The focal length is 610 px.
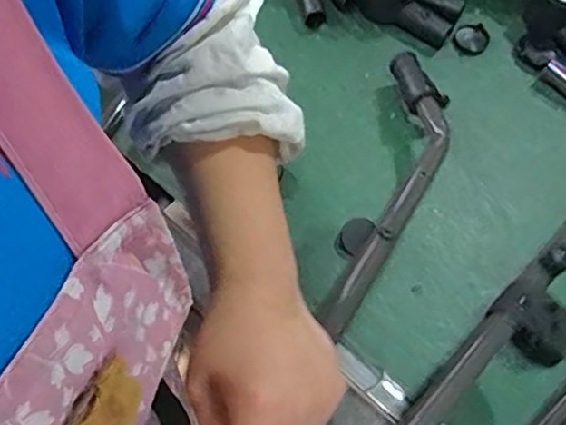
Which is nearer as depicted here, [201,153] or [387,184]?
[201,153]

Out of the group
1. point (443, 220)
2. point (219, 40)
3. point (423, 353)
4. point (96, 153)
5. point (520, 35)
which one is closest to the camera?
point (96, 153)

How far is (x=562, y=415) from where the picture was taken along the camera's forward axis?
476 mm

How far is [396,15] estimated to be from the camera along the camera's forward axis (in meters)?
0.667

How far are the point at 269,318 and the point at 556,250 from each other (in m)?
0.244

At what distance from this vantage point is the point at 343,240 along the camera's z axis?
21.45 inches

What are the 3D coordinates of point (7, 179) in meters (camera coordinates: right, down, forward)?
(-0.089, -0.011, 0.192)

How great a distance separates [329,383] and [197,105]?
0.568 feet

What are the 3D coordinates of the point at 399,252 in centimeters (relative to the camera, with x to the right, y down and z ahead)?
(10.3, 3.6, 55.0)

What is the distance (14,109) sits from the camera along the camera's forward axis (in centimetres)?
19.4

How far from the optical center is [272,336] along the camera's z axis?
32.8 centimetres

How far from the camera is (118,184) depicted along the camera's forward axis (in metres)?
0.217

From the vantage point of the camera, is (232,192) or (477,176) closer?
(232,192)

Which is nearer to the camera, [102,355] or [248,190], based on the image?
[102,355]

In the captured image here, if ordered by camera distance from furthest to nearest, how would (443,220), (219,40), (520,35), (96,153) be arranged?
(520,35), (443,220), (219,40), (96,153)

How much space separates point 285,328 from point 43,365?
16.3 cm

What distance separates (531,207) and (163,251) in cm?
43.2

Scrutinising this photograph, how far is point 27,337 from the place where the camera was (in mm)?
189

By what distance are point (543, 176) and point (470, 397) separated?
22.8 centimetres

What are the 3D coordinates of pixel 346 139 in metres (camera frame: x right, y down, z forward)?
(0.060, -0.069, 0.610)

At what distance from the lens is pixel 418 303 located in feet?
1.728

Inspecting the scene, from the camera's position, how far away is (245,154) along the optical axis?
36.4 centimetres
